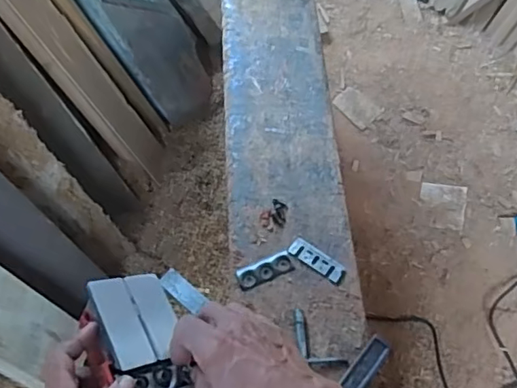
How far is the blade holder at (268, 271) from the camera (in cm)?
74.5
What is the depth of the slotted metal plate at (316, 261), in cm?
74.4
